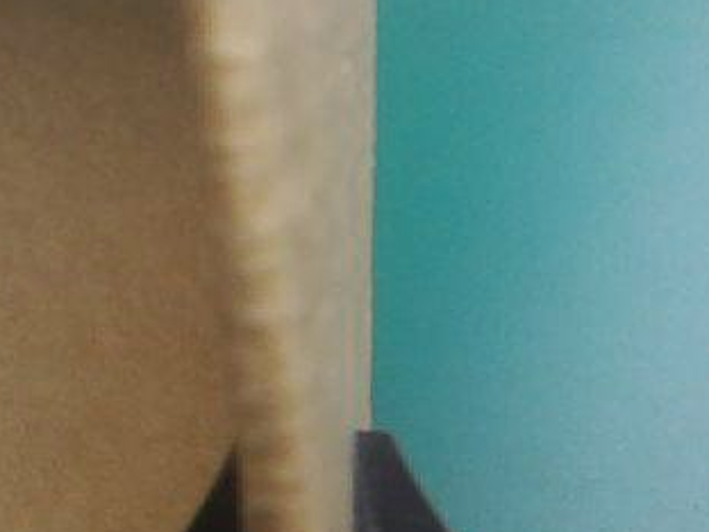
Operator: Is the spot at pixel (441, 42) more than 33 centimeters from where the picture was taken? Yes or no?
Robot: yes
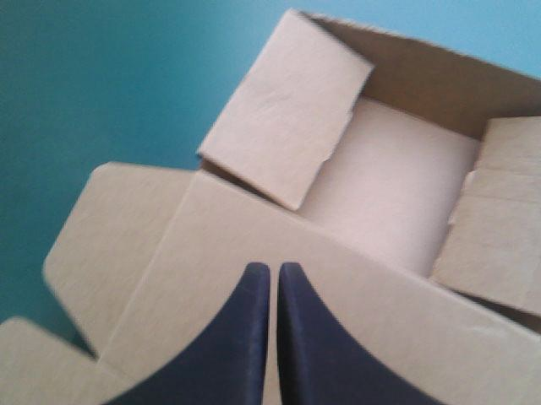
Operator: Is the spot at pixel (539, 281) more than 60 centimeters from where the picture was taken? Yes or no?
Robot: no
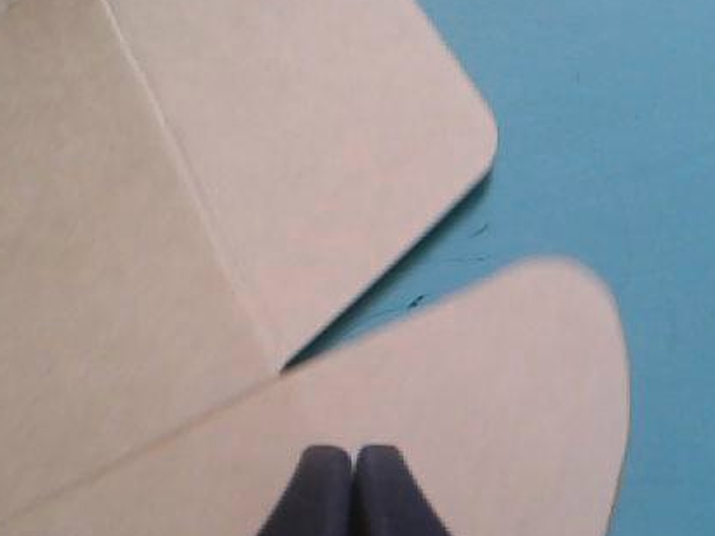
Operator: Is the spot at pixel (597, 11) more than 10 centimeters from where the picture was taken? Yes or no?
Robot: yes
